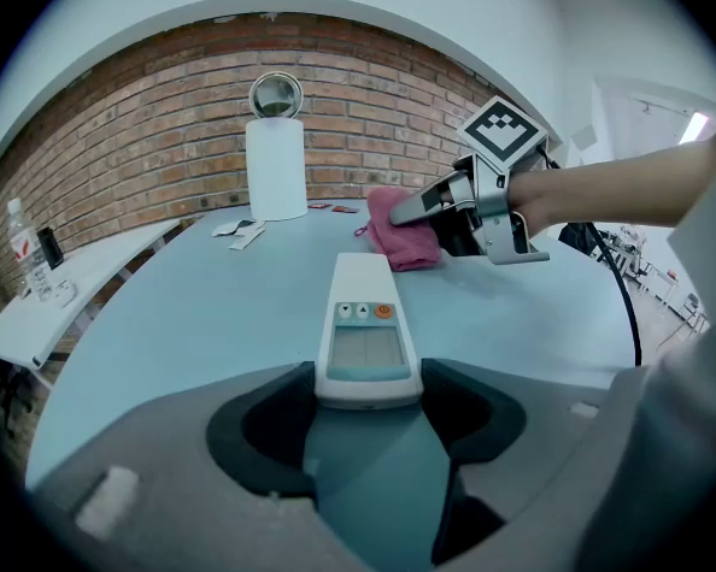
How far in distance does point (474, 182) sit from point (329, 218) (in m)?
0.318

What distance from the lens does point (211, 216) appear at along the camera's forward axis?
0.430 meters

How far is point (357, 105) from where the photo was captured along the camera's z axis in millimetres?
452

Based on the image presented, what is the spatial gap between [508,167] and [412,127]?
0.680 meters

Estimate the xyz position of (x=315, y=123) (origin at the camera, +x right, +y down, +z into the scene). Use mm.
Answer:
(-146, -524, 455)

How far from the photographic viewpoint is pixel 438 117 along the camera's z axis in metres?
0.536

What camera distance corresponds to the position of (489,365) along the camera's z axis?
0.351 ft

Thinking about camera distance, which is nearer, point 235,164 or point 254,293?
point 254,293

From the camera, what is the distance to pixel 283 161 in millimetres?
312

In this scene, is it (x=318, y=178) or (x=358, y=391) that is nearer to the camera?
(x=358, y=391)

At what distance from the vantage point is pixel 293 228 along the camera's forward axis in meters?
0.330

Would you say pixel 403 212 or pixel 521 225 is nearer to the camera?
pixel 521 225

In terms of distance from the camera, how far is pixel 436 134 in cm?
57.8

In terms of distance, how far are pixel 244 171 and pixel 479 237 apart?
2.188 ft

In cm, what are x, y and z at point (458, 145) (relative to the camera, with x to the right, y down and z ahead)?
(46.1, -64.6, 62.9)

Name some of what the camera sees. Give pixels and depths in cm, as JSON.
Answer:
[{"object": "remote control", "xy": [364, 332], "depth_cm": 11.7}]

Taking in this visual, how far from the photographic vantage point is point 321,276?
0.645 feet

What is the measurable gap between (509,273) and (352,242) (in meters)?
0.236
